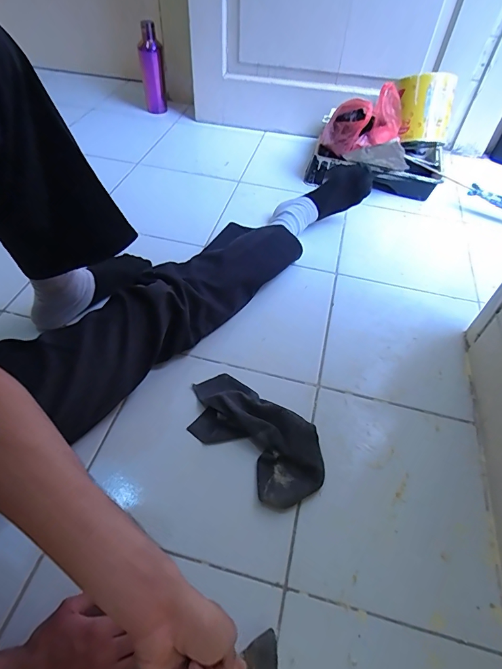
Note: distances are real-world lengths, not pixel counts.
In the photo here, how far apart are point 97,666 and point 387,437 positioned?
18.15 inches

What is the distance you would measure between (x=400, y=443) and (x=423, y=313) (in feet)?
1.01

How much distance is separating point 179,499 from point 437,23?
1402mm

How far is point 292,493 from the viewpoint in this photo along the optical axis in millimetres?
539

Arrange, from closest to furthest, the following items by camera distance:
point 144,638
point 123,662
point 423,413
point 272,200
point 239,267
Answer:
point 144,638
point 123,662
point 423,413
point 239,267
point 272,200

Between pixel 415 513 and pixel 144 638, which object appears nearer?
pixel 144 638

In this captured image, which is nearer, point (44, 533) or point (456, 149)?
point (44, 533)

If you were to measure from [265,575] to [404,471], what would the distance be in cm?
24.8

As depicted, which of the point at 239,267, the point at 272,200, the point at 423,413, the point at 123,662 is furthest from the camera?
the point at 272,200

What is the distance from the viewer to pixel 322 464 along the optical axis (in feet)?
1.84

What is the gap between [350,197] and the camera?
91.2 cm

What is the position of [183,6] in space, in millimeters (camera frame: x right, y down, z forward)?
(-189, -923, 1096)

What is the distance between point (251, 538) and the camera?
0.51 m

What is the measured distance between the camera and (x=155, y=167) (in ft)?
3.64

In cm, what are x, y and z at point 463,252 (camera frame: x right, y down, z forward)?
(48.8, -18.9, 89.8)

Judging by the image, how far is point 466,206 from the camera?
1033 millimetres

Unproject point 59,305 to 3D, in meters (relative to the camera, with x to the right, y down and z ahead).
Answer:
(-0.325, -0.048, 0.659)

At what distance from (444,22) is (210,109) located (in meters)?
0.71

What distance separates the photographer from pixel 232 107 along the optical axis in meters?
1.22

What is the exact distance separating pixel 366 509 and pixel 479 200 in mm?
858

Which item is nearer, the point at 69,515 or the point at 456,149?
the point at 69,515

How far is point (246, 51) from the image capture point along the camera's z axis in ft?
3.71

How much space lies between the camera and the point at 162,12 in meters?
1.19
